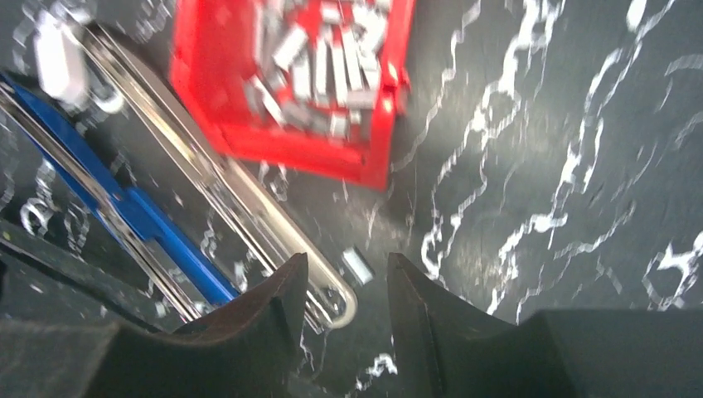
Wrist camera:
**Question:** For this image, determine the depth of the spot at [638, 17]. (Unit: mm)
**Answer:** About 210 mm.

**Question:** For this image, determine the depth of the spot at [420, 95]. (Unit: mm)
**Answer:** About 243 mm.

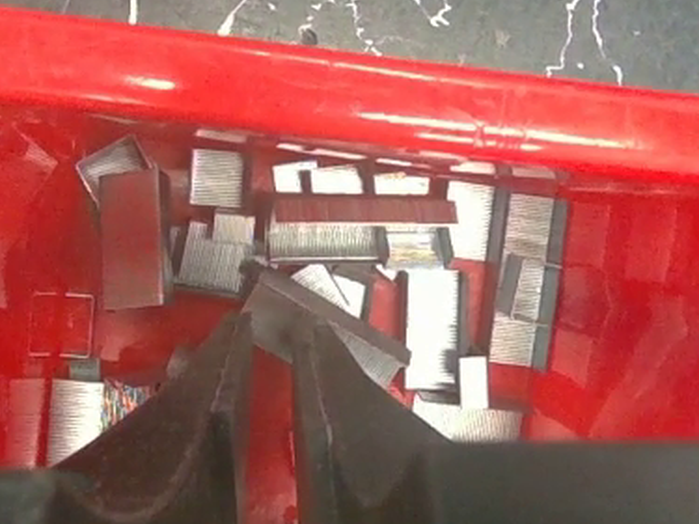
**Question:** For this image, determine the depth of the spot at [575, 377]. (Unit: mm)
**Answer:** About 161 mm.

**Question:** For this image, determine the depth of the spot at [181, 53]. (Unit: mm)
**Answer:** About 86 mm.

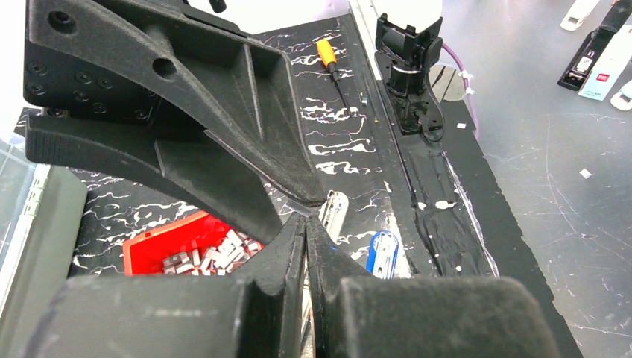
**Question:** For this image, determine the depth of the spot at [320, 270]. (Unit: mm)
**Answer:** About 82 mm.

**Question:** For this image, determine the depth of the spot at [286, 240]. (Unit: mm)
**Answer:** About 106 mm.

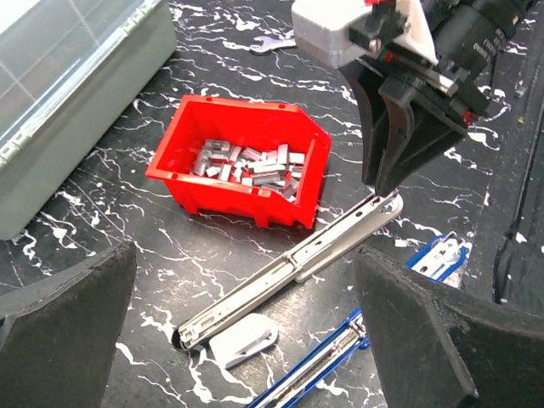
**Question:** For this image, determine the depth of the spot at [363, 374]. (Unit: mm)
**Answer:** About 344 mm.

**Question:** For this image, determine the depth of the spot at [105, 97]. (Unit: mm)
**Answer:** About 491 mm.

